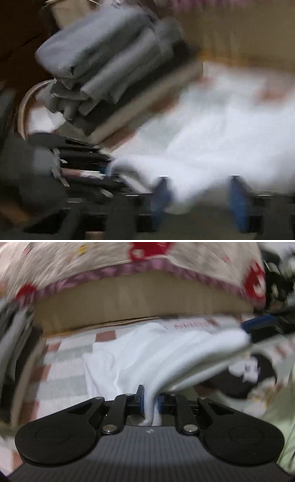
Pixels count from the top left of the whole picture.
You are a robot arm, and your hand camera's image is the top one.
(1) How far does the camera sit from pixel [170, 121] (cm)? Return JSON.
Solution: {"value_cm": 49.8}
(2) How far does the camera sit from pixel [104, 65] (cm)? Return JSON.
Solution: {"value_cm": 50.7}
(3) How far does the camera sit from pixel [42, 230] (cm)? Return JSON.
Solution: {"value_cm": 7.9}
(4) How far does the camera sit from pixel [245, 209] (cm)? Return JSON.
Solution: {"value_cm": 8.6}
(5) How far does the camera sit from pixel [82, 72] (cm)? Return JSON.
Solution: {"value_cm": 48.3}
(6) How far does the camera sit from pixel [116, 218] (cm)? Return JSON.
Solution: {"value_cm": 8.1}
